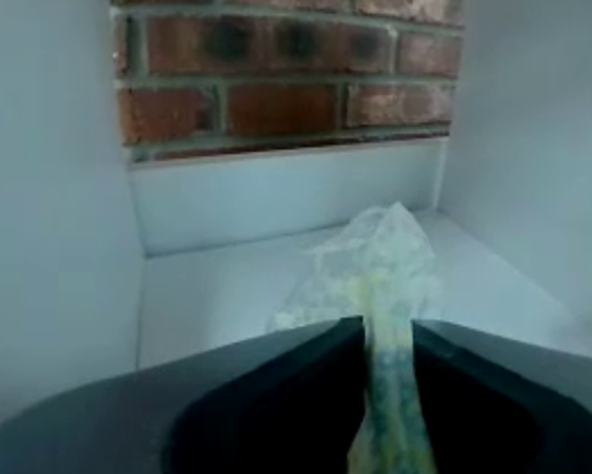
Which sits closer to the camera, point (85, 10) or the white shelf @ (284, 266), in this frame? point (85, 10)
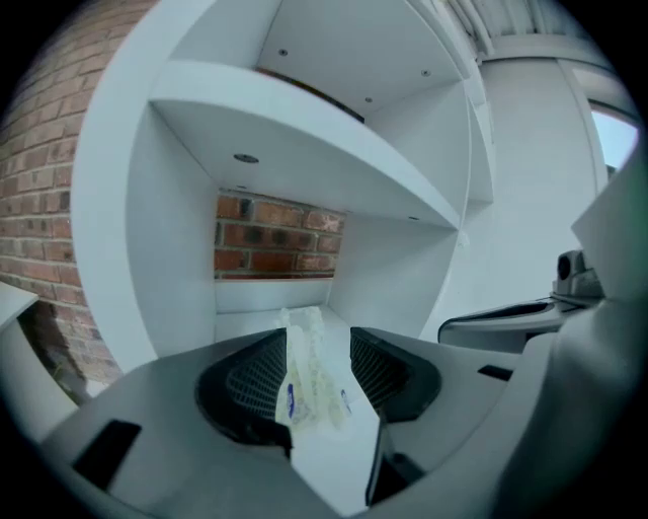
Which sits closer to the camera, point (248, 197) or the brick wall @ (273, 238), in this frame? point (248, 197)
